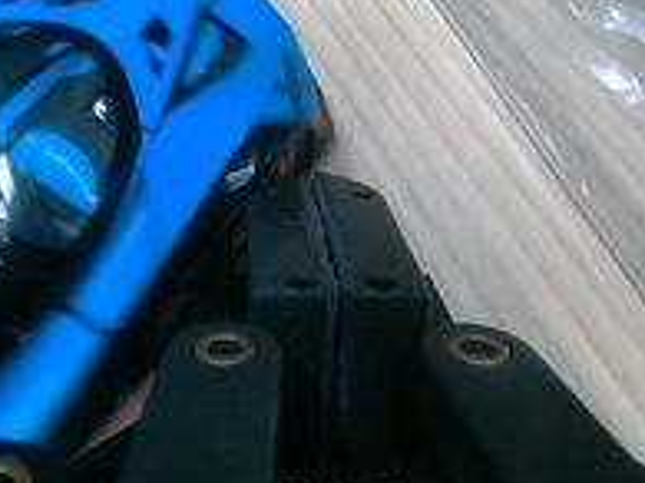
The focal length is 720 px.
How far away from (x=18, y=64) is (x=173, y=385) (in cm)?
5.0

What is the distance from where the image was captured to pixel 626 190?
0.13m

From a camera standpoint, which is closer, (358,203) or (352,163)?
(358,203)

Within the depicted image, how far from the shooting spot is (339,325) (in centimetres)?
8.0

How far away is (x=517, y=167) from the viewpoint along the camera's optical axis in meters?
0.13

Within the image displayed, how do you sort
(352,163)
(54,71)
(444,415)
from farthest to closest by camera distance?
(352,163) > (54,71) > (444,415)

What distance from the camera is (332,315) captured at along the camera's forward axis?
79 mm

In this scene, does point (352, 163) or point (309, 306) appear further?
point (352, 163)

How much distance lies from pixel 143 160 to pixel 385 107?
0.05m

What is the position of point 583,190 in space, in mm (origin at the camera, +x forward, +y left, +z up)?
(128, -44, 9)

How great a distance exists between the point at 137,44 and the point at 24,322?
4.1 centimetres

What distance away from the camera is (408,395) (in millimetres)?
81

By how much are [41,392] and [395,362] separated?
0.127 feet

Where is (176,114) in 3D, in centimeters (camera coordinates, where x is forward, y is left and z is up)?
(9.7, 2.0, 1.8)

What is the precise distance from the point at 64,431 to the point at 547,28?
0.372 ft

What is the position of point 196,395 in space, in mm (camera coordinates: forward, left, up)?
(66, 12, -14)

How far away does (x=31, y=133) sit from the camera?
3.39 inches

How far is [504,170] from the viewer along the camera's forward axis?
0.13 m

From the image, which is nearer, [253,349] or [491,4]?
[253,349]

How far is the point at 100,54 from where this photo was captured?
0.09 meters

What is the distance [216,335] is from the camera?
7.5 cm

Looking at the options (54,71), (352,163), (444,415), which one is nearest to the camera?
(444,415)
